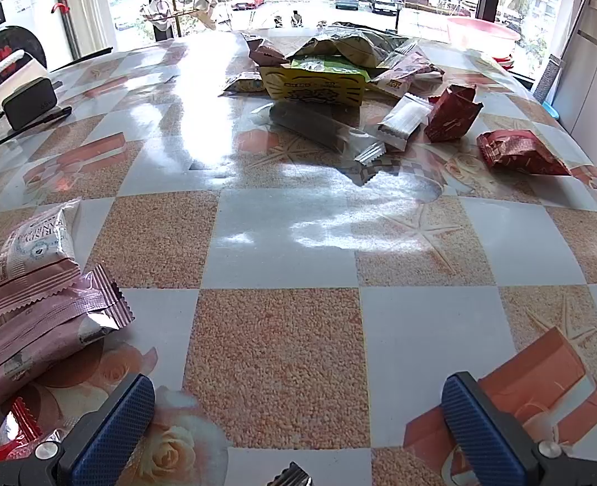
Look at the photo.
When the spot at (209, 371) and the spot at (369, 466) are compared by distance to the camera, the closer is the spot at (369, 466).
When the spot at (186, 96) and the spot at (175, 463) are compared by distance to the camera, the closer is the spot at (175, 463).
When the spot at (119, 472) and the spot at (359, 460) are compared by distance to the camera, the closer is the spot at (119, 472).
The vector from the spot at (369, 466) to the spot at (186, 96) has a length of 29.4 cm.
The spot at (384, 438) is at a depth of 9.6 cm.
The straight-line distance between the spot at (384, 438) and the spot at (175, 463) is 7.0 cm.
